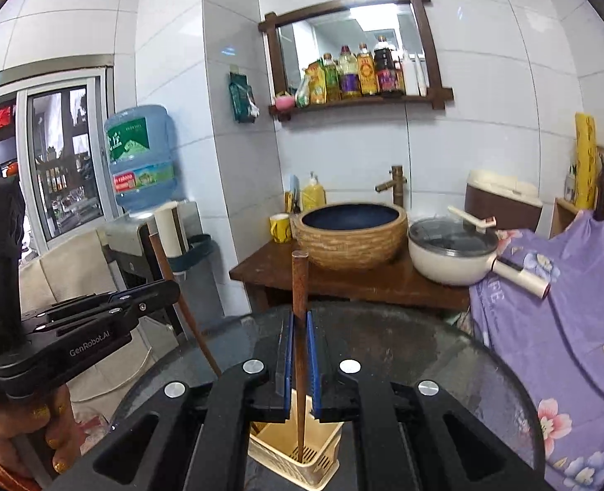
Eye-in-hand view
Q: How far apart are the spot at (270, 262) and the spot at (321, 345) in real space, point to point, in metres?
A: 0.856 m
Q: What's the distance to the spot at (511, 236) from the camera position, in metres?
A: 0.583 m
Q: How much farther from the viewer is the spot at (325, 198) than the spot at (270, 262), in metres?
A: 0.206 m
